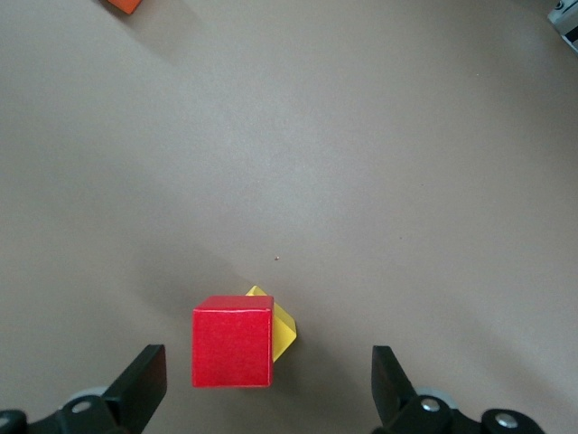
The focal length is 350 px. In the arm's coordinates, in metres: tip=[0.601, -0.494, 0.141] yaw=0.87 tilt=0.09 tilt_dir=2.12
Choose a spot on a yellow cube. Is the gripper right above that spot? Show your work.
Yellow cube: pixel (285, 327)
Where the gripper would land: (272, 322)
Gap right in the image ≈ 0.008 m
Gap up in the image ≈ -0.020 m
Image right, in the arm's axes = (cos(yaw), sin(yaw)) = (cos(0.87), sin(0.87)) = (0.645, 0.764)
Image up, in the arm's axes = (-sin(yaw), cos(yaw)) = (-0.764, 0.645)
Move = gap right × image right + gap up × image up = 0.008 × (0.645, 0.764) + (-0.020) × (-0.764, 0.645) = (0.020, -0.007) m
Target = tip + move = (0.601, -0.494) + (0.020, -0.007) = (0.621, -0.501) m
Length of the move = √(0.020² + (-0.007)²) = 0.021 m
Lined up (within 0.02 m)? 0.021 ≥ 0.02, so no
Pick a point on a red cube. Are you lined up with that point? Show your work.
Red cube: pixel (232, 342)
Where the gripper would land: (272, 322)
Gap right in the image ≈ -0.025 m
Gap up in the image ≈ -0.011 m
Image right, in the arm's axes = (cos(yaw), sin(yaw)) = (cos(0.87), sin(0.87)) = (0.645, 0.764)
Image up, in the arm's axes = (-sin(yaw), cos(yaw)) = (-0.764, 0.645)
Move = gap right × image right + gap up × image up = -0.025 × (0.645, 0.764) + (-0.011) × (-0.764, 0.645) = (-0.008, -0.026) m
Target = tip + move = (0.601, -0.494) + (-0.008, -0.026) = (0.593, -0.520) m
Length of the move = √((-0.008)² + (-0.026)²) = 0.027 m
Lined up (within 0.02 m)? 0.027 ≥ 0.02, so no
